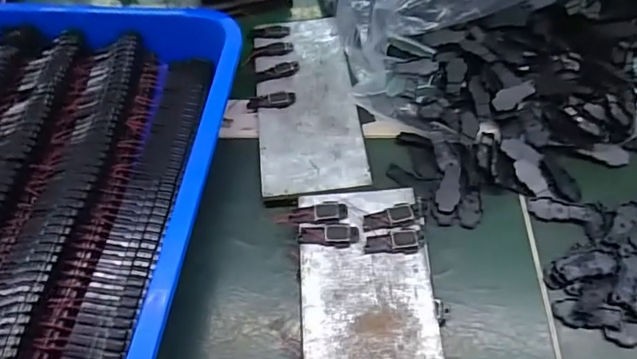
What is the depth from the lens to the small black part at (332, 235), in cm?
31.7
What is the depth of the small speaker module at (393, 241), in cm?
31.1
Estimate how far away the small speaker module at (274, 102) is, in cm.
39.8
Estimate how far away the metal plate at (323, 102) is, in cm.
40.6
